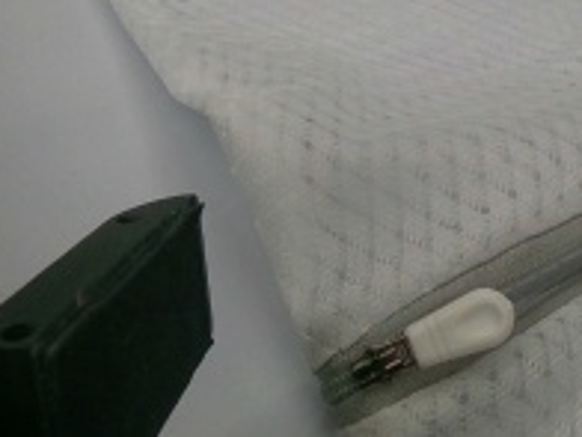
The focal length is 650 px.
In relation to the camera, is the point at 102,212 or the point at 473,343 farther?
the point at 102,212

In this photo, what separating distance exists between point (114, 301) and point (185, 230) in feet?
0.058

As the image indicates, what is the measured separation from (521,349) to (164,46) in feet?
0.434

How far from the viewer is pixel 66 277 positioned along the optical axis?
7.7 centimetres

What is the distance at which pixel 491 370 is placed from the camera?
130 millimetres

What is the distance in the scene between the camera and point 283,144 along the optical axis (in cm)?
16.1

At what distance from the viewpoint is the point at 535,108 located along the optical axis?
161 millimetres

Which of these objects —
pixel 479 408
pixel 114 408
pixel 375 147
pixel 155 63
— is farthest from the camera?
pixel 155 63

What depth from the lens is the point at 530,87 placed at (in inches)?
6.73

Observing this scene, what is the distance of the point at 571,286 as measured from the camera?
0.457 feet

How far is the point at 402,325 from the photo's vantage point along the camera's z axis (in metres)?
0.135

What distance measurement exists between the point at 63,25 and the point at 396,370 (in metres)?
0.151

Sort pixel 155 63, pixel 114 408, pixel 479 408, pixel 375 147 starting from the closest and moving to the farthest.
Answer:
pixel 114 408 → pixel 479 408 → pixel 375 147 → pixel 155 63

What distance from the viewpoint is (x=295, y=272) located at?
147 mm

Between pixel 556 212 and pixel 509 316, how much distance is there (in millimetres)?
30

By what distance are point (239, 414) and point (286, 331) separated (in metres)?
0.019

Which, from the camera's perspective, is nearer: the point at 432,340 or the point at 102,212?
the point at 432,340

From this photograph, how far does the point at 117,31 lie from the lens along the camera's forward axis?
209 mm

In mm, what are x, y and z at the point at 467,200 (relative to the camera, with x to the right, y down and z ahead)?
(41, -4, 145)

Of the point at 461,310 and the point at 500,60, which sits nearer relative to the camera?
the point at 461,310

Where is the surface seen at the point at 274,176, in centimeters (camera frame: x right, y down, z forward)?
(-0.3, -1.0, 15.7)

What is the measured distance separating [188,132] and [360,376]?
0.275ft

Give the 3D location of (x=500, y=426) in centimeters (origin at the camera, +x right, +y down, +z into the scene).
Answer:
(4.1, 4.1, 12.3)
